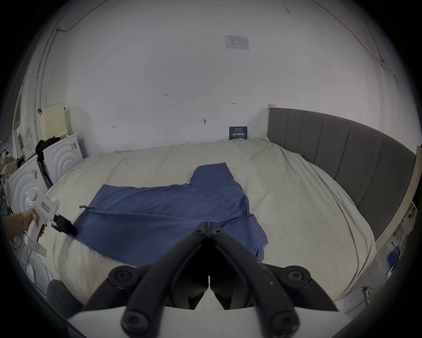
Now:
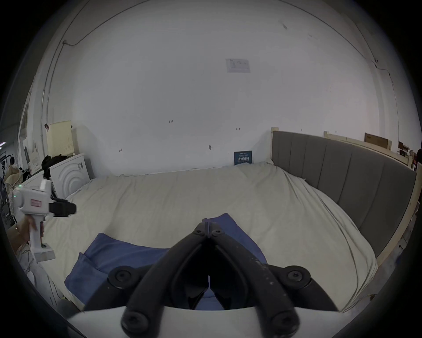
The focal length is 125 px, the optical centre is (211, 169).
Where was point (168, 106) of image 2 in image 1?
[163, 80]
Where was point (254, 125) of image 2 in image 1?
[251, 101]
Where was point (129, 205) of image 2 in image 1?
[120, 177]
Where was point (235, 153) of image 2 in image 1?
[231, 128]
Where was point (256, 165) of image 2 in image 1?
[251, 141]
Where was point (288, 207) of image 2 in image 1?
[284, 178]
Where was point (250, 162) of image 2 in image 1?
[245, 137]
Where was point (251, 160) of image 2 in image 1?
[247, 135]
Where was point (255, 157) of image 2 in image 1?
[250, 133]
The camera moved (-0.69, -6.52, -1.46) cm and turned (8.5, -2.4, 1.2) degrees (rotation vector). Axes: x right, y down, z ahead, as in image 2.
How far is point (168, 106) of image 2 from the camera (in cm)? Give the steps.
Same point in image 1: (163, 80)
Lens distortion: too large to triangulate
Depth ≈ 100.7 cm
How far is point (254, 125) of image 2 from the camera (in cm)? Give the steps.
Same point in image 1: (251, 101)
Lens distortion: too large to triangulate
Depth ≈ 107.6 cm
